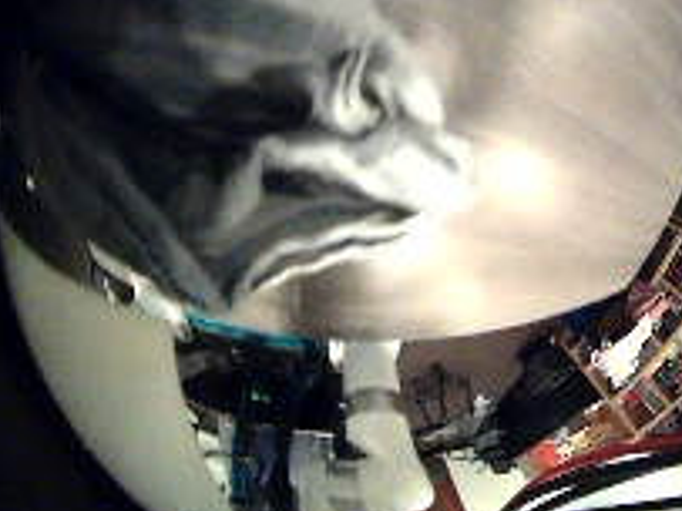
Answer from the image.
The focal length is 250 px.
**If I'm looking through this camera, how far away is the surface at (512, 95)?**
Maybe 17.1cm.

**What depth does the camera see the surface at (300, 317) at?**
37.1cm, roughly.

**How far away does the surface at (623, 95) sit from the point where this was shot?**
Somewhere near 13.3cm.

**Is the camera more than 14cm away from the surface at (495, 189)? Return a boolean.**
true

